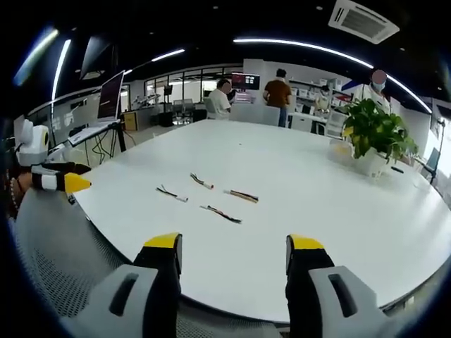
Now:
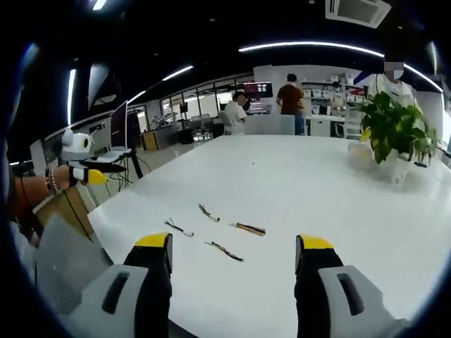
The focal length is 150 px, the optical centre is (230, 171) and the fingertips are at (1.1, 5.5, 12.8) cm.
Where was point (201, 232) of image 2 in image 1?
[196, 197]
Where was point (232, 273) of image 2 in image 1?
[229, 234]
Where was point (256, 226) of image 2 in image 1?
[250, 194]
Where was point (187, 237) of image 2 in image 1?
[181, 202]
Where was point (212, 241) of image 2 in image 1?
[208, 205]
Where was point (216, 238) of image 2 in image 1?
[212, 203]
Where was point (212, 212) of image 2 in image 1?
[204, 180]
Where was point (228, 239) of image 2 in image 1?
[223, 203]
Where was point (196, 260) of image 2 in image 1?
[193, 223]
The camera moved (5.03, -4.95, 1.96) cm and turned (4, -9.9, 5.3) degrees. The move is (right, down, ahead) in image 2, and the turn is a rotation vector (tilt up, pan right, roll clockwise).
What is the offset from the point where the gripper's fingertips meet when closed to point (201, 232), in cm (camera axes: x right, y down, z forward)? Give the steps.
Match in image 1: (196, 197)
Lens distortion: small
Corrected for the turn = (196, 197) rotated by (-4, 9.9, -5.3) degrees = (225, 209)
Parallax in x = 225 - 201 = 24 px
Pixels from centre = 225 - 230 = -5 px
Depth = (focal length × move right - pixels from centre × move ahead) / parallax = (150 × 5.03 - (-5) × 1.96) / 24 = (754.5 - (-9.8)) / 24 = 764.3 / 24 = 31.8 cm
Right of the camera ≈ -6.5 cm
Down from the camera ≈ 13.8 cm
Offset = (right, down, depth) - fingertips = (-6.5, 13.8, 31.8) - (1.1, 5.5, 12.8) = (-7.6, 8.3, 19.0) cm
Would the fingertips close on that exact spot? no
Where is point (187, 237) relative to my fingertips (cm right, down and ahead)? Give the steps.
Match in image 1: (181, 202)
Lens distortion: too large to triangulate
Depth ≈ 29.8 cm
Right of the camera ≈ -9.6 cm
Down from the camera ≈ 14.6 cm
Offset = (right, down, depth) - fingertips = (-9.6, 14.6, 29.8) - (1.1, 5.5, 12.8) = (-10.7, 9.1, 17.0) cm
Would the fingertips close on that exact spot? no
